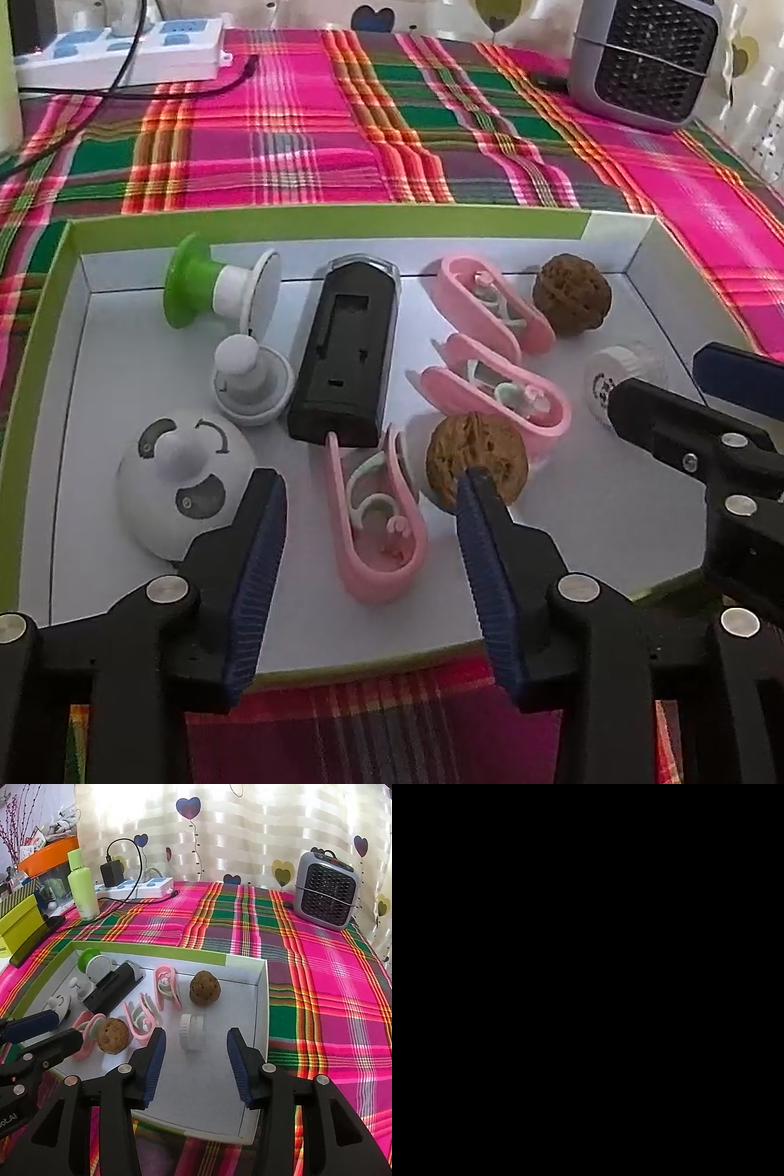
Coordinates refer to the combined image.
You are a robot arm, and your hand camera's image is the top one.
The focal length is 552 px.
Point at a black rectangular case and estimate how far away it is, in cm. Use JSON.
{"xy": [346, 353], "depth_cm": 16.1}
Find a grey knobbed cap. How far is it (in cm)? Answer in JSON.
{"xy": [250, 378], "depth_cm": 15.2}
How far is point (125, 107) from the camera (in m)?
0.295
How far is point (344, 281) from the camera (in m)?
0.181
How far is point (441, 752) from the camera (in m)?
0.108
